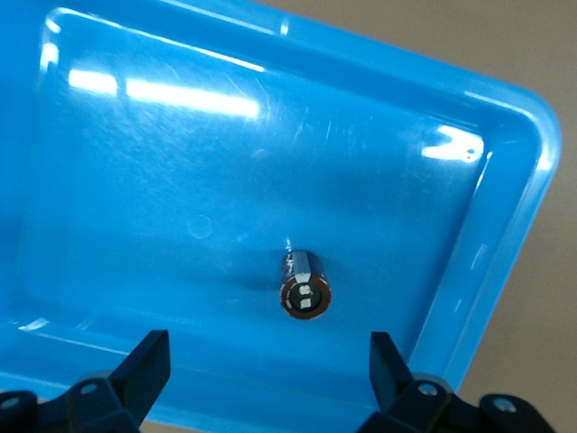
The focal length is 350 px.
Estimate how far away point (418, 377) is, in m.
0.247
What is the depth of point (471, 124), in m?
0.219
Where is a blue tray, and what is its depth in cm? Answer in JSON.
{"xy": [187, 142], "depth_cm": 22.0}
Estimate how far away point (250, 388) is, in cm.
25.8
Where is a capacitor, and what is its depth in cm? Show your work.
Location: (305, 290)
Edge pixels: (281, 284), (327, 284)
Size in pixels = 327 - 281 = 46 px
Physical size ~ 2.6 cm
Distance = focal length * physical size / size in pixels = 350 * 2.6 / 46 = 19.8 cm
